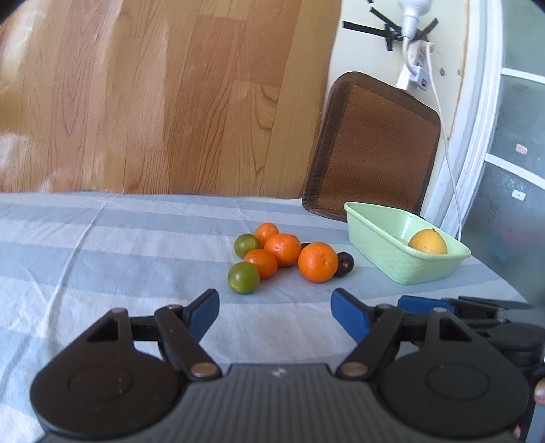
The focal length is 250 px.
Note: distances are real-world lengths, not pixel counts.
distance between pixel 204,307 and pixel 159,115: 391mm
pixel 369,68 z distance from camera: 437mm
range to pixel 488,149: 487mm
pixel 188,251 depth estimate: 261mm
